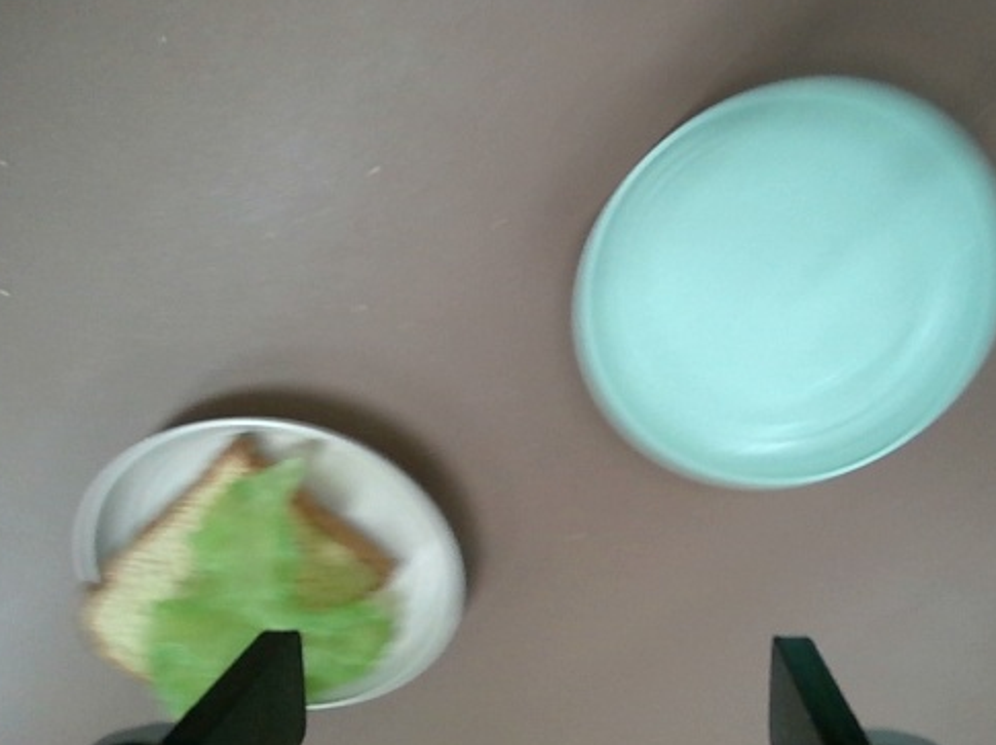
**Question:** In the wrist camera image, does the bread need to be moved right or left to be at the plate at x=795, y=273?
A. left B. right
**Answer:** B

**Question:** Would a 330 mm forward shift leave the gripper's fingertips beyond the bread?
A. Yes B. No
**Answer:** A

**Question:** To avoid the plate at x=795, y=273, does the gripper need to move down or up in the image?
A. down B. up
**Answer:** A

**Question:** To reach the bread, which vertical direction in the picture must the plate at x=795, y=273 travel?
A. up B. down
**Answer:** B

